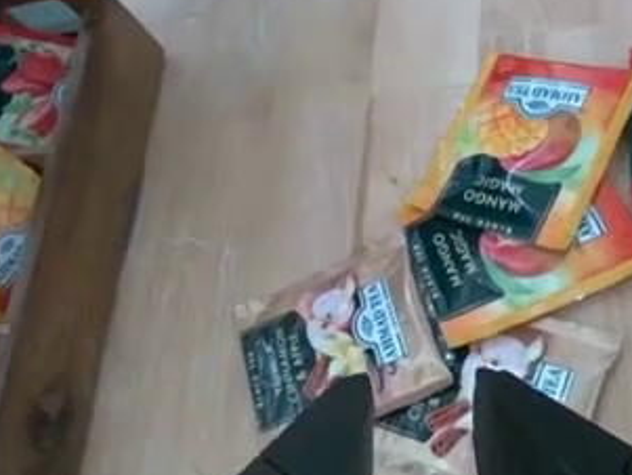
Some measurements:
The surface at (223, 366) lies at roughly 274mm from the camera.
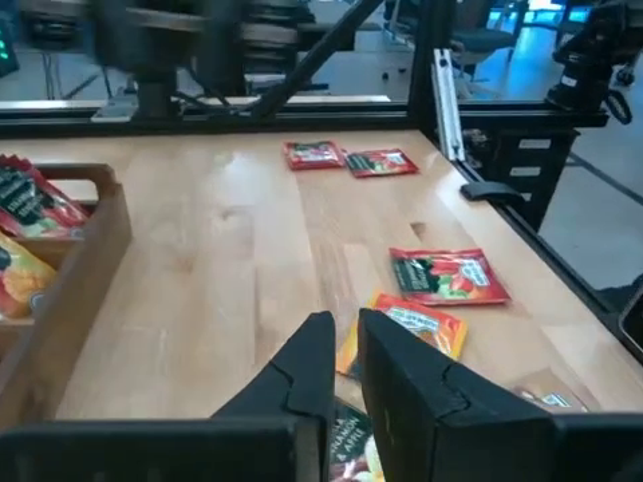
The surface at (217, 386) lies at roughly 238mm from the camera.
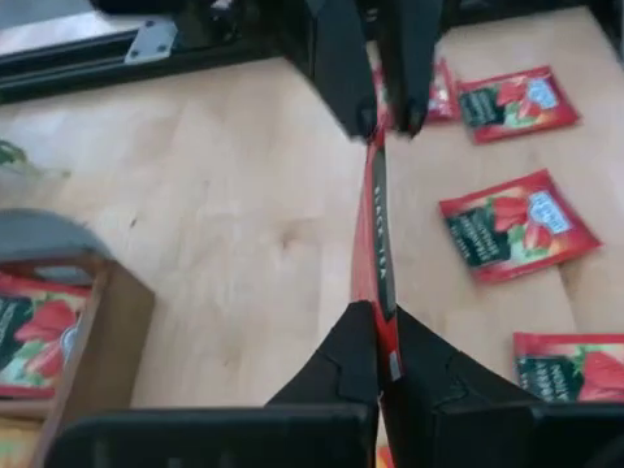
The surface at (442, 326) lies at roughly 233mm from the camera.
